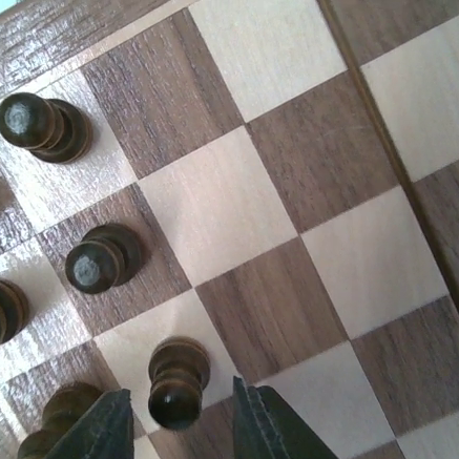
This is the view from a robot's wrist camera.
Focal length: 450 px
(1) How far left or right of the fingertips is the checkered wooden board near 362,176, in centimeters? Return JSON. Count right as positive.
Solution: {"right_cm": 4.1}
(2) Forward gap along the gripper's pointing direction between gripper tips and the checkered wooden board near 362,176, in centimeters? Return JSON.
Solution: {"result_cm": 3.8}
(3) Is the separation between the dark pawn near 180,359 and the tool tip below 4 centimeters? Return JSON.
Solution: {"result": true}
